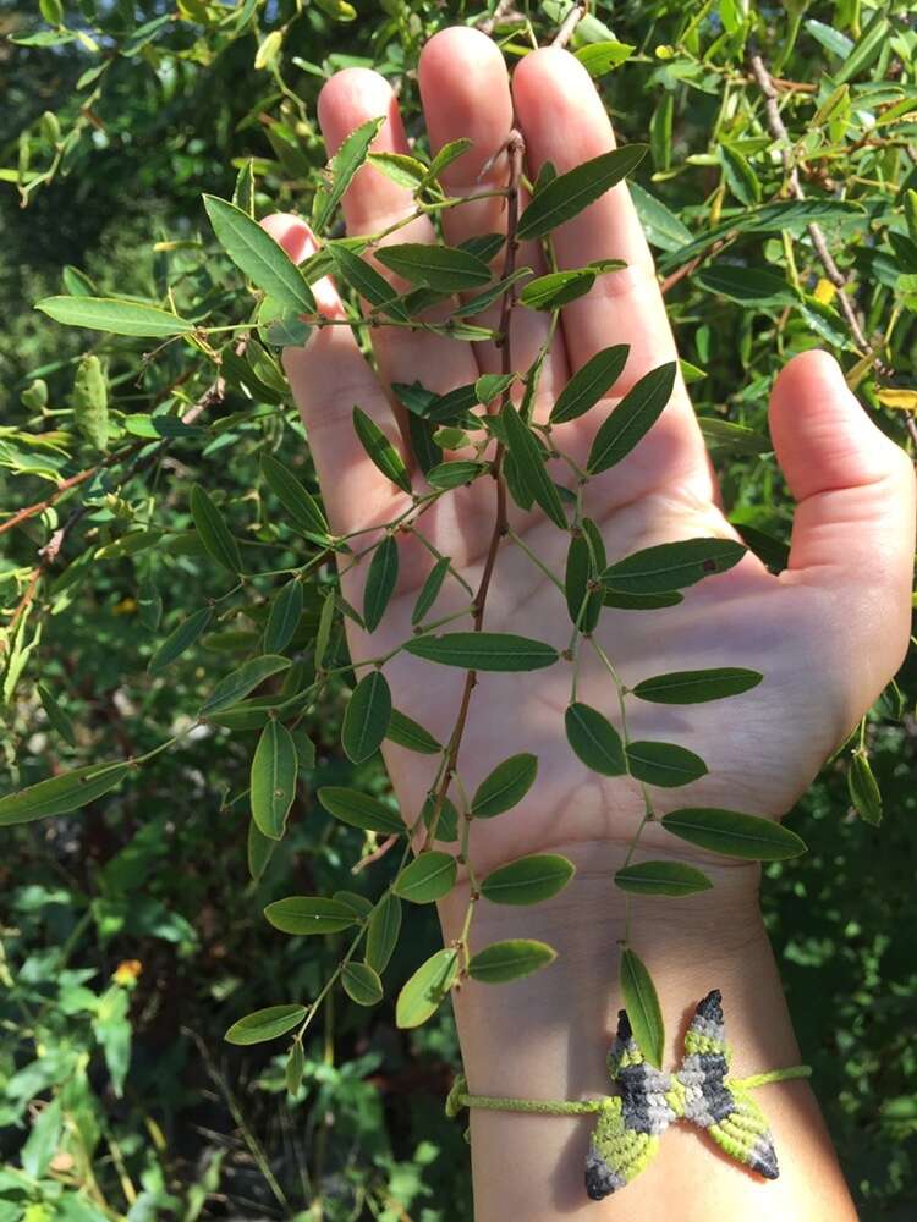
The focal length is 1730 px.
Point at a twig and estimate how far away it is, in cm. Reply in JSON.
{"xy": [498, 460], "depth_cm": 25.6}
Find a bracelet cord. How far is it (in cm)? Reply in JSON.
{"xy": [659, 1104], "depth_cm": 27.6}
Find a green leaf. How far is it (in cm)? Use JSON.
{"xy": [114, 317], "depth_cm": 25.2}
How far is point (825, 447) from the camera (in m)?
0.288
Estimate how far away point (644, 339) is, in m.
0.305
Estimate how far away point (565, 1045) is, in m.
0.287
